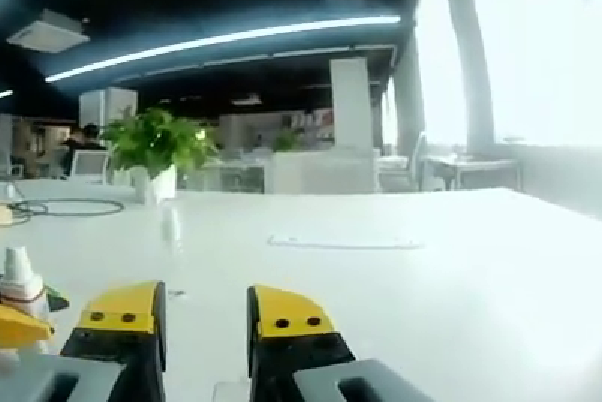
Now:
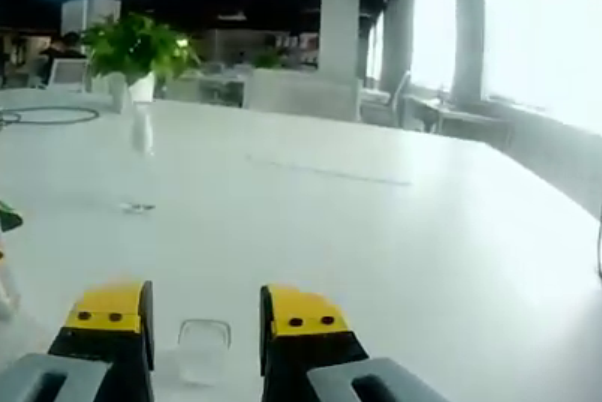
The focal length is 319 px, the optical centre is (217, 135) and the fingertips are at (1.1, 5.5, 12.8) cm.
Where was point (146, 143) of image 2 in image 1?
[173, 234]
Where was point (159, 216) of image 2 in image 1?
[191, 300]
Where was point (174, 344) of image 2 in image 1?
out of view
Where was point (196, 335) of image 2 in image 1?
[226, 395]
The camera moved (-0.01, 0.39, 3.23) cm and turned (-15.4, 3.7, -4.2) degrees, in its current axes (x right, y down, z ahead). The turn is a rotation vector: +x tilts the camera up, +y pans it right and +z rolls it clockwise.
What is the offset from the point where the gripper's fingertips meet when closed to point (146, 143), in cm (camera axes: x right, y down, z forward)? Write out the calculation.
In image 1: (173, 234)
Lens distortion: small
With the camera's turn undone = (173, 234) rotated by (15.4, -3.7, 4.2) degrees = (150, 142)
Shift in x = 150 − 146 = 4 px, too small to triangulate
Estimated depth ≈ 33.4 cm
Right of the camera ≈ -7.6 cm
Down from the camera ≈ 0.9 cm
Offset = (right, down, depth) − fingertips = (-7.6, 0.9, 33.4) − (1.1, 5.5, 12.8) = (-8.7, -4.6, 20.6) cm
Between the fingers? no
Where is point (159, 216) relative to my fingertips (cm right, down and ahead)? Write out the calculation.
In image 1: (191, 300)
Lens distortion: too large to triangulate
Estimated depth ≈ 33.6 cm
Right of the camera ≈ -6.3 cm
Down from the camera ≈ 8.9 cm
Offset = (right, down, depth) − fingertips = (-6.3, 8.9, 33.6) − (1.1, 5.5, 12.8) = (-7.4, 3.4, 20.8) cm
Between the fingers? no
